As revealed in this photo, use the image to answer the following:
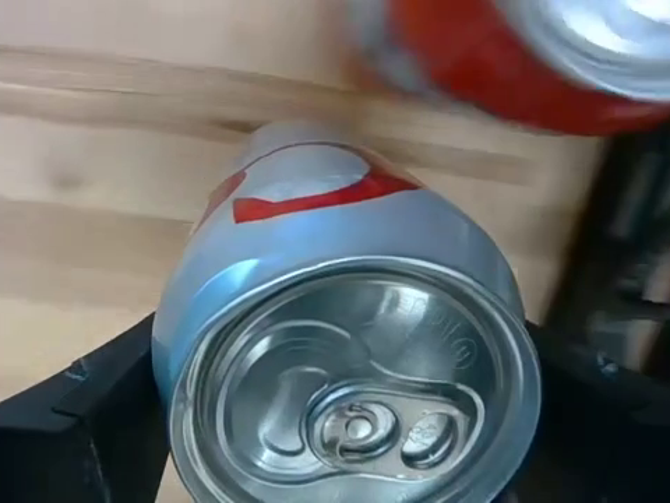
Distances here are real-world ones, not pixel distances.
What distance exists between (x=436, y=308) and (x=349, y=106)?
117mm

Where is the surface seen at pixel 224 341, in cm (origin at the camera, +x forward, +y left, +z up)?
(6.8, 1.7, -1.4)

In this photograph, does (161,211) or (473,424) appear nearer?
(473,424)

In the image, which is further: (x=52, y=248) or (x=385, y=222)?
(x=52, y=248)

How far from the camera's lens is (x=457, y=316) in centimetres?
7.3

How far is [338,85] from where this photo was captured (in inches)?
6.59

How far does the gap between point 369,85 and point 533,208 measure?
8.4cm

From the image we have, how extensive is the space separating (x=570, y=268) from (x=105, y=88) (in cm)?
19.7

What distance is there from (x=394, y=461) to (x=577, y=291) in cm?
14.3

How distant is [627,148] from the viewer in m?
0.17

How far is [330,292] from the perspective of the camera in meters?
0.07

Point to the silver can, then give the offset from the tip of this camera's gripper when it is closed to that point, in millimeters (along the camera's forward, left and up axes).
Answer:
[345, 365], offset (-37, -2, 0)

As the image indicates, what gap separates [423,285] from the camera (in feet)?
0.23

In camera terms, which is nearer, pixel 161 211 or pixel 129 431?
pixel 129 431

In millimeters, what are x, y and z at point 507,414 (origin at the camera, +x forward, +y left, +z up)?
(78, -28, -27)

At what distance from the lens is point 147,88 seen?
6.28 inches

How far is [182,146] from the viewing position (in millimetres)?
168

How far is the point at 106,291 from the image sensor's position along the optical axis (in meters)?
0.18
